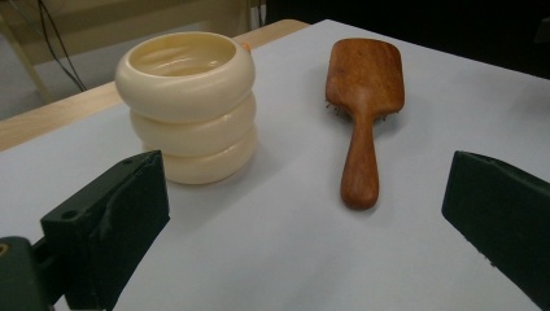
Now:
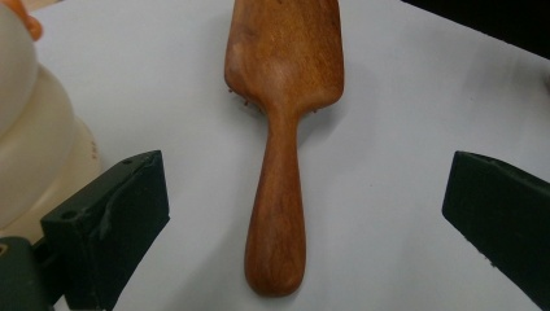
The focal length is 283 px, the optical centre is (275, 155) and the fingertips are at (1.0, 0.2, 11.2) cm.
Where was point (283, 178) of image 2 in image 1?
[364, 146]
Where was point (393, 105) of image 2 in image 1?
[446, 120]
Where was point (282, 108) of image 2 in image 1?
[363, 110]
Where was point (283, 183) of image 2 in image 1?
[364, 148]
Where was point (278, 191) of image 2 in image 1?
[361, 152]
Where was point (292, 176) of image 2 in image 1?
[370, 146]
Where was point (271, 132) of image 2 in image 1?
[356, 123]
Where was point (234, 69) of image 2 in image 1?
[331, 90]
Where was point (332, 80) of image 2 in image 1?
[396, 97]
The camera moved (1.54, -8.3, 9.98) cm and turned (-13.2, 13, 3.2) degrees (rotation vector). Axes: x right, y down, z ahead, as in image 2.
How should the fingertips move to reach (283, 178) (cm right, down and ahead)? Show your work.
Match in image 1: (364, 146)
Lens distortion: small
With the camera's turn undone = (364, 146) rotated by (13.2, -13, -3.2) degrees = (296, 77)
Parallax in y = 77 - 178 = -101 px
Pixels from centre = 77 - 155 = -78 px
Depth = (focal length * move down - pixels from centre * move ahead) / parallax = (283 * (-8.3) - (-78) * 9.98) / (-101) = (-2348.9 - (-778.44)) / (-101) = -1570.46 / (-101) = 15.5 cm
Right of the camera = (x - centre x) * depth / focal length = (283 - 275) * 15.5 / 283 = 0.4 cm
Down from the camera = (y - centre y) * depth / focal length = (178 - 155) * 15.5 / 283 = 1.3 cm
From the fingertips = (right, down, depth) - fingertips = (0.4, 1.3, 15.5) - (1.0, 0.2, 11.2) = (-0.6, 1.1, 4.3) cm
Between the fingers? no
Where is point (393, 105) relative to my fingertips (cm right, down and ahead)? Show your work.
Match in image 1: (446, 120)
Lens distortion: small
With the camera's turn undone = (446, 120) rotated by (13.2, -13, -3.2) degrees = (371, 50)
Parallax in y = 50 - 105 = -55 px
Pixels from centre = 50 - 155 = -105 px
Depth = (focal length * move down - pixels from centre * move ahead) / parallax = (283 * (-8.3) - (-105) * 9.98) / (-55) = (-2348.9 - (-1047.9)) / (-55) = -1301 / (-55) = 23.7 cm
Right of the camera: about 10.0 cm
Down from the camera: about -4.2 cm
From the fingertips = (right, down, depth) - fingertips = (10.0, -4.2, 23.7) - (1.0, 0.2, 11.2) = (9.0, -4.4, 12.5) cm
Between the fingers? no
